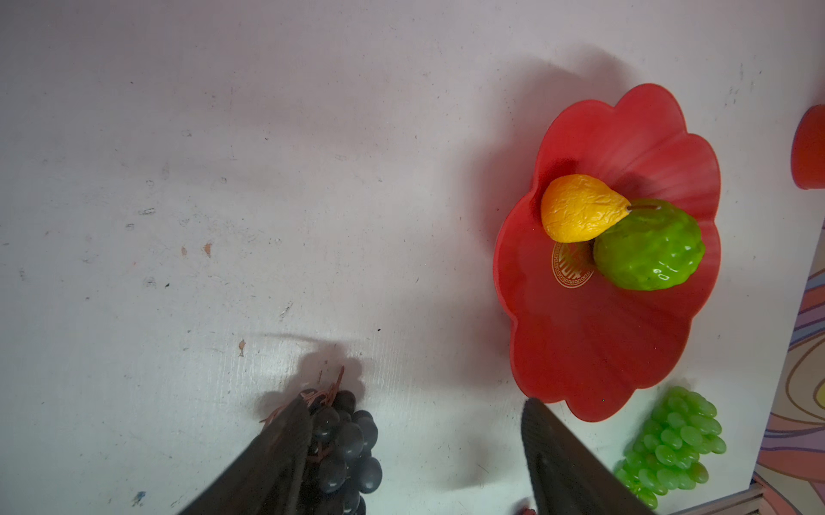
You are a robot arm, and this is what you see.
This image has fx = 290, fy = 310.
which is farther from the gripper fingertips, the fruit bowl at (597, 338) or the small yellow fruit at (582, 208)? fruit bowl
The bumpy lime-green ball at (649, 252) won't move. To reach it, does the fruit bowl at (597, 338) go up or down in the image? up
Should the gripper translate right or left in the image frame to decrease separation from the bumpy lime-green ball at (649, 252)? right
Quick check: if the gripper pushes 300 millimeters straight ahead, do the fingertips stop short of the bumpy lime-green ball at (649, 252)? No.
